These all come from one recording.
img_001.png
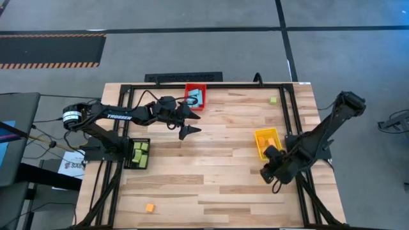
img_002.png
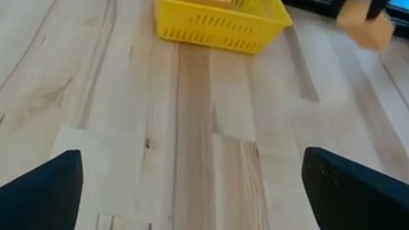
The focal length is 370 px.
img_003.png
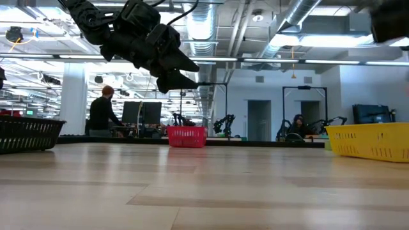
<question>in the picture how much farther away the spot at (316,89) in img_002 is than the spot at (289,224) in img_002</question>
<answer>approximately 14.6 centimeters</answer>
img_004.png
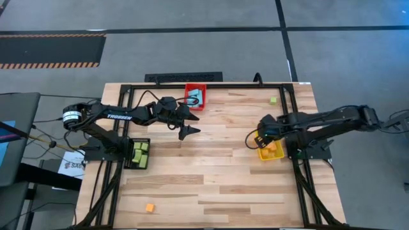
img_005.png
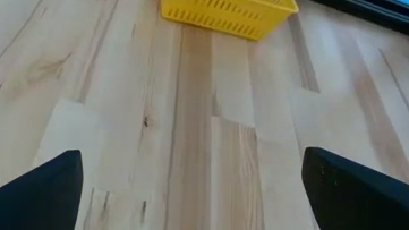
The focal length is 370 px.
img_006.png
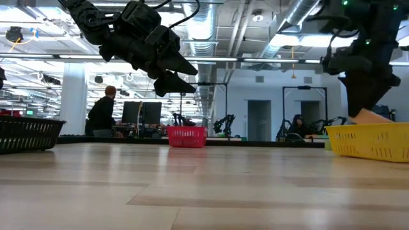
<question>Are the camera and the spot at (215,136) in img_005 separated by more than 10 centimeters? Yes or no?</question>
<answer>yes</answer>
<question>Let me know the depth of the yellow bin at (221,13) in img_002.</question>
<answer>approximately 38.9 centimeters</answer>
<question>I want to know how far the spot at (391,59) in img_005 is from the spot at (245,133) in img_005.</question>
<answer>approximately 32.4 centimeters</answer>
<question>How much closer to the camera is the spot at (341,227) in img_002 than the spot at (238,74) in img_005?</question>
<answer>29.7 centimeters</answer>
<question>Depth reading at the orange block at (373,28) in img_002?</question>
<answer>approximately 39.8 centimeters</answer>
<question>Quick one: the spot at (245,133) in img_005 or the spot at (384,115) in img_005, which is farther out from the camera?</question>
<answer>the spot at (384,115) in img_005</answer>
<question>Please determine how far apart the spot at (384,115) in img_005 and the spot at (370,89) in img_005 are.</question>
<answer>approximately 4.0 centimeters</answer>
